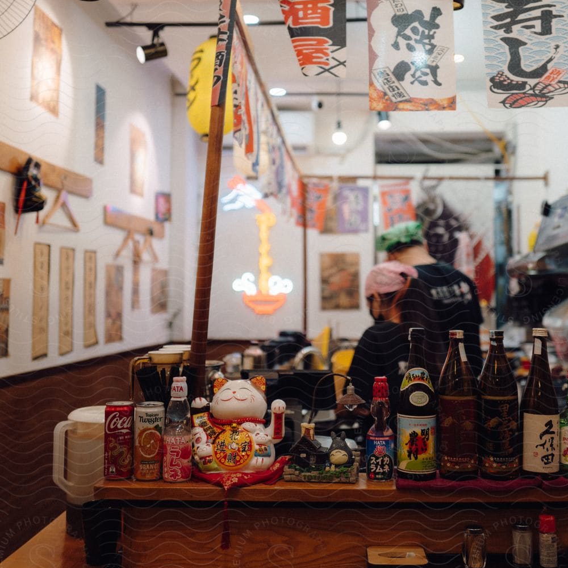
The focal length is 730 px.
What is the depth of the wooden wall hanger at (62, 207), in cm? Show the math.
Endpoints: (62, 187), (62, 229)
Real span: about 24.0 cm
Apparent span = 229 - 187 = 42 px
Distance from the camera = focal length * real span / apparent span = 730 * 24.0 / 42 = 417.1 cm
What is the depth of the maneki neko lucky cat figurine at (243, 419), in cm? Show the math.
Endpoints: (238, 379), (238, 472)
Real span: about 21.8 cm
Apparent span = 472 - 379 = 93 px
Distance from the camera = focal length * real span / apparent span = 730 * 21.8 / 93 = 171.1 cm
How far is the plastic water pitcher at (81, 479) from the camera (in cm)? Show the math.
Endpoints: (81, 407), (76, 537)
Real span: about 35.0 cm
Apparent span = sqrt((81 - 76)^2 + (537 - 407)^2) = 130 px
Distance from the camera = focal length * real span / apparent span = 730 * 35.0 / 130 = 196.5 cm
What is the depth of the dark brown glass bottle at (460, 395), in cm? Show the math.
Endpoints: (457, 330), (457, 479)
Real span: about 33.8 cm
Apparent span = 479 - 330 = 149 px
Distance from the camera = focal length * real span / apparent span = 730 * 33.8 / 149 = 165.6 cm
